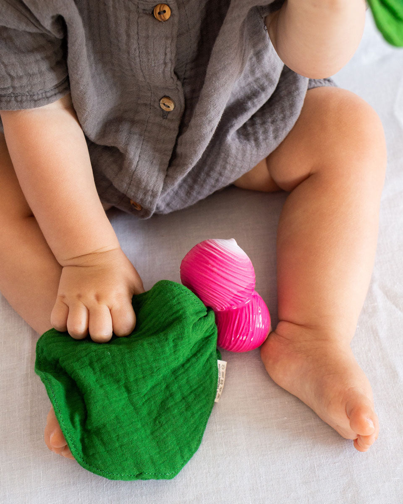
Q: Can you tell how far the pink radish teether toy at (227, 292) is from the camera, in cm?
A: 52.7 centimetres.
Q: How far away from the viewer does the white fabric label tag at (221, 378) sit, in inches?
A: Roughly 21.2 inches.
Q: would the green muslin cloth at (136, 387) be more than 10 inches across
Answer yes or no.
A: No.
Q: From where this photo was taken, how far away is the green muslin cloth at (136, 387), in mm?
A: Close to 493 millimetres.
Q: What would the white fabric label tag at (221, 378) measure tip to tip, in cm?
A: Looks like 3.2 centimetres.
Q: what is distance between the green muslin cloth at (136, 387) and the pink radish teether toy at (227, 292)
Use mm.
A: Estimated: 96 millimetres.
